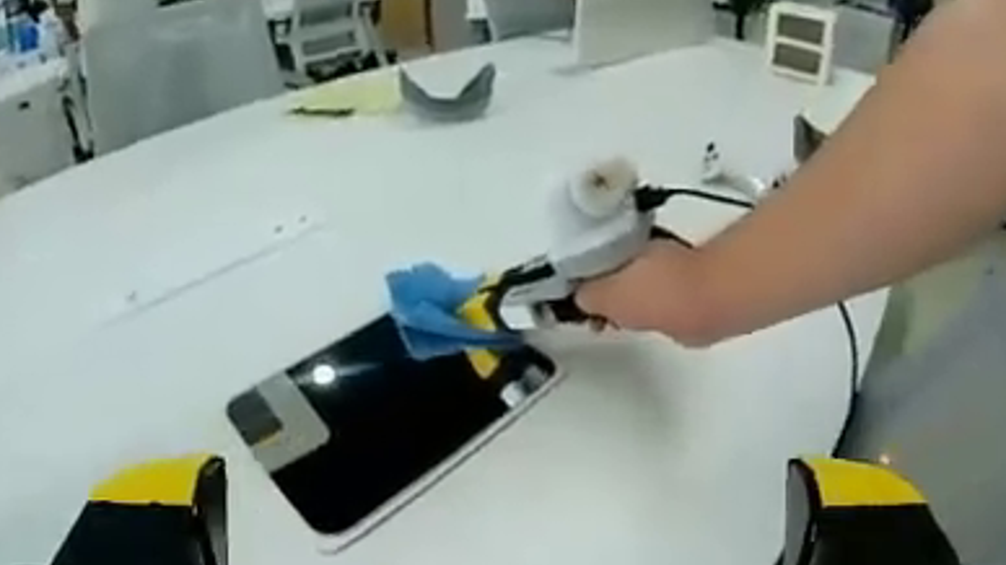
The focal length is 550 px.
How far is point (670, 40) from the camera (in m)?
1.513
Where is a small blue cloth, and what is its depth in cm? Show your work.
Location: (429, 294)
Endpoints: (448, 274), (458, 351)
Apparent size = sqrt((458 - 448)**2 + (351 - 274)**2) = 78 px
Actual size ~ 6.9 cm
Depth = focal length * actual size / apparent size = 550 * 6.9 / 78 = 48.7 cm
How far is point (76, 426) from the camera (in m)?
0.350
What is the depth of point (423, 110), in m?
0.955
